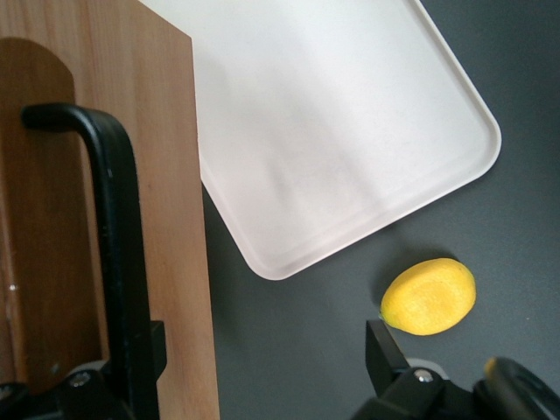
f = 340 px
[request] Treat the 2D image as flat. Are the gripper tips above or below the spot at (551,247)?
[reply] below
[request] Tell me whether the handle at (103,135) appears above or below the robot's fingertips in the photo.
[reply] above
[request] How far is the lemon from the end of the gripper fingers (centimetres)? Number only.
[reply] 18.8
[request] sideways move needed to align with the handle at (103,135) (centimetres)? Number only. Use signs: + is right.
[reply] -4.5
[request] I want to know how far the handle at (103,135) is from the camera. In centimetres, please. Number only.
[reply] 10.2
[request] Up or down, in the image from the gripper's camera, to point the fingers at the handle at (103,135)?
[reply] up
